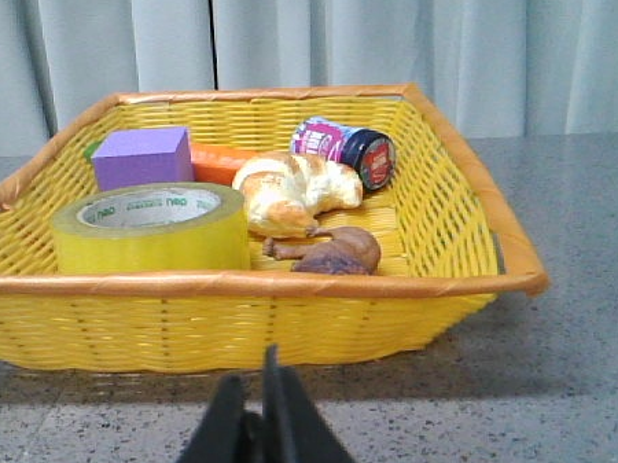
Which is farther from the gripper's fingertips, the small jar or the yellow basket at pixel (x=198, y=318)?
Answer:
the small jar
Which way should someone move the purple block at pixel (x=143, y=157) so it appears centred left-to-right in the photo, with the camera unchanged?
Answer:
right
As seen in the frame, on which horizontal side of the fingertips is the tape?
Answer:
left
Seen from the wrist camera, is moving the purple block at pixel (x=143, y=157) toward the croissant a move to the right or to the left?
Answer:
right
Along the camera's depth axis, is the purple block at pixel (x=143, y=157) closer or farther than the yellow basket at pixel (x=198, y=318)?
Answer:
farther
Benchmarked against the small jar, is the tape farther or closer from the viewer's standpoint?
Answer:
closer
